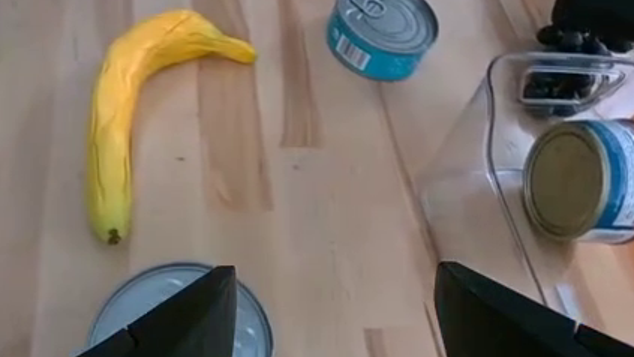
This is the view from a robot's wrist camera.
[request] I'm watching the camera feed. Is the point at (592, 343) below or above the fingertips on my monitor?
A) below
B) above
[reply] A) below
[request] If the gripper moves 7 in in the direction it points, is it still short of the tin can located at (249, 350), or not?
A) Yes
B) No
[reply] B) No
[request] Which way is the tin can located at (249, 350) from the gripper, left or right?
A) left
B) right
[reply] A) left
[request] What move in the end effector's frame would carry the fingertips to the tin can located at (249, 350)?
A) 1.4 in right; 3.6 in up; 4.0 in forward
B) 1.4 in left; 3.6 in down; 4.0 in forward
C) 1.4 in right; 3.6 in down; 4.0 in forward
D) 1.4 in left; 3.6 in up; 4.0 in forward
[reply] B) 1.4 in left; 3.6 in down; 4.0 in forward
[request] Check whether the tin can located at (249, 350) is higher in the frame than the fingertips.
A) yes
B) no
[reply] B) no
